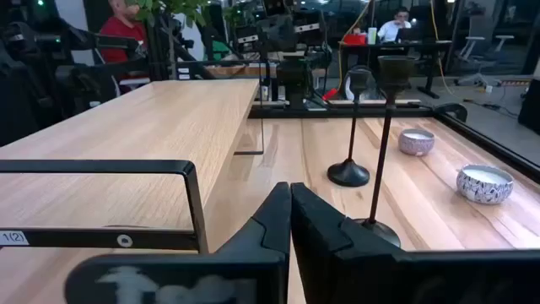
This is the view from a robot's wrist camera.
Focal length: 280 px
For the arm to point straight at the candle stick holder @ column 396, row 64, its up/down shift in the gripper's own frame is 4 cm up.
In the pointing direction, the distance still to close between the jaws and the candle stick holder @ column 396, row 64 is 14 cm.
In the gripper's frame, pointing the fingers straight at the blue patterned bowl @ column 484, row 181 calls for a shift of 28 cm right and 11 cm down.
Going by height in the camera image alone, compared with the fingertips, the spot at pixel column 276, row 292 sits lower.
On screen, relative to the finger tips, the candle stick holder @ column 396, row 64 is higher.
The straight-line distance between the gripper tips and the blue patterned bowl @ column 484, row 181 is 38 cm.
